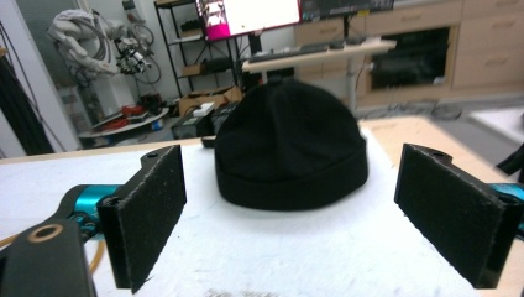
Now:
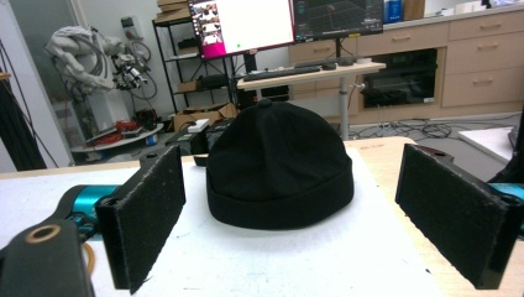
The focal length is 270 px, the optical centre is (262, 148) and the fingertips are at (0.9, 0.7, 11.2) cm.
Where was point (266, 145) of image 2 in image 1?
[277, 125]
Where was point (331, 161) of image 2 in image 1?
[345, 141]
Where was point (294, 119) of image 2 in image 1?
[306, 97]
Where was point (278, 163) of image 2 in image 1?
[290, 144]
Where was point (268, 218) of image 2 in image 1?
[281, 199]
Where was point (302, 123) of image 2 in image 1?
[314, 101]
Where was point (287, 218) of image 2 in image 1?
[300, 199]
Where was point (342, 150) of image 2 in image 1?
[356, 129]
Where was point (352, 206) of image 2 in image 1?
[368, 186]
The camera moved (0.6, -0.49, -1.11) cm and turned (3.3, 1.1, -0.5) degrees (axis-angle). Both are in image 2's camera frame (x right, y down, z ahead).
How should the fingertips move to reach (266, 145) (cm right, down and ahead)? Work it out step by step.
Same point in image 1: (277, 125)
Lens distortion: small
Without the rotation = (277, 125) rotated by (-3.3, -1.1, 0.5) degrees = (272, 141)
Parallax in x = 272 - 266 = 6 px, too small to triangulate
Depth by eye ≈ 28.9 cm
Right of the camera = (x - centre x) · depth / focal length = (266 - 262) · 28.9 / 270 = 0.4 cm
Down from the camera = (y - centre y) · depth / focal length = (145 - 148) · 28.9 / 270 = -0.3 cm
From the fingertips = (right, down, depth) - fingertips = (0.4, -0.3, 28.9) - (0.9, 0.7, 11.2) = (-0.5, -1.0, 17.7) cm
Between the fingers? no
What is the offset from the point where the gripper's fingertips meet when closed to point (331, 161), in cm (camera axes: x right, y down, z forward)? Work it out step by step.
Same point in image 1: (345, 141)
Lens distortion: small
Without the rotation = (345, 141) rotated by (-3.3, -1.1, 0.5) degrees = (339, 157)
Parallax in x = 339 - 331 = 8 px, too small to triangulate
Depth by eye ≈ 29.0 cm
Right of the camera = (x - centre x) · depth / focal length = (331 - 262) · 29.0 / 270 = 7.4 cm
Down from the camera = (y - centre y) · depth / focal length = (161 - 148) · 29.0 / 270 = 1.4 cm
From the fingertips = (right, down, depth) - fingertips = (7.4, 1.4, 29.0) - (0.9, 0.7, 11.2) = (6.5, 0.7, 17.8) cm
Between the fingers? no
